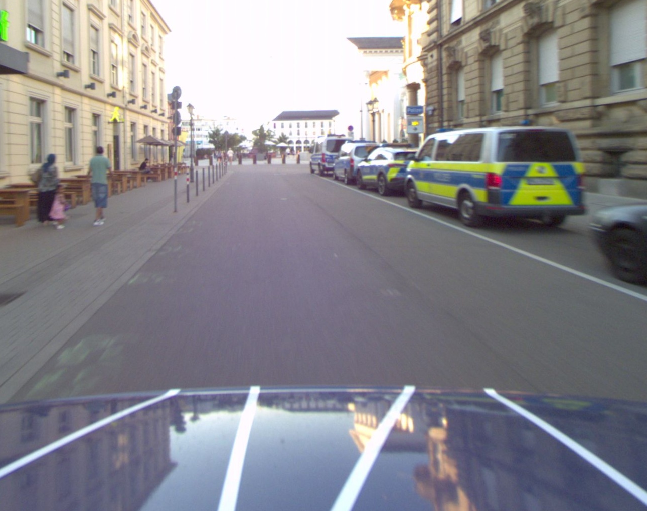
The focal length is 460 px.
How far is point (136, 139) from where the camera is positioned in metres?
24.4

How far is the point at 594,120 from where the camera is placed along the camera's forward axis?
14956 mm

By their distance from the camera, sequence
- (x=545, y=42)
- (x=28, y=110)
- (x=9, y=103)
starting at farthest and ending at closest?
(x=545, y=42), (x=28, y=110), (x=9, y=103)

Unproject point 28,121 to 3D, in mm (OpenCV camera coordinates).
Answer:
(-9066, -3980, 12312)

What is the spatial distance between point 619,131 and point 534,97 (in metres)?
4.84

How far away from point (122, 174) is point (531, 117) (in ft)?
57.0

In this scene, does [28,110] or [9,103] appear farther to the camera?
[28,110]

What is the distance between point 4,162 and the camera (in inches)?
433

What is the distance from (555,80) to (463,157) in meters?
9.37

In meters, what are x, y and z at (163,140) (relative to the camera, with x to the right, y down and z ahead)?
(-10.39, -7.31, 27.40)

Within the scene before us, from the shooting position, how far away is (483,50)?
20456mm

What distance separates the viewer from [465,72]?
23688mm

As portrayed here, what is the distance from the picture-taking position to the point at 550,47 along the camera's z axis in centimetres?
1706

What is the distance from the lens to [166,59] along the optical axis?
104 feet

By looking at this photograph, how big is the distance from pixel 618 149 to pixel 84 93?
717 inches

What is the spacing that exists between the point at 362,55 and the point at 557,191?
74491mm

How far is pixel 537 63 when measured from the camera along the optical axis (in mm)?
17713

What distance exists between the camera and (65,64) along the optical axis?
1429cm

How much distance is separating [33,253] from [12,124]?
247 inches

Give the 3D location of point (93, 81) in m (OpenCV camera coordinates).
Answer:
(-9.92, -7.34, 17.33)

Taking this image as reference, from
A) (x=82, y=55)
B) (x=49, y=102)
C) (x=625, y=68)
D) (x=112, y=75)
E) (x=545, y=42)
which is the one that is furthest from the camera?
(x=112, y=75)

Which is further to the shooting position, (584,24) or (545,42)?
(545,42)

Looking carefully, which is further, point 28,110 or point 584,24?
point 584,24
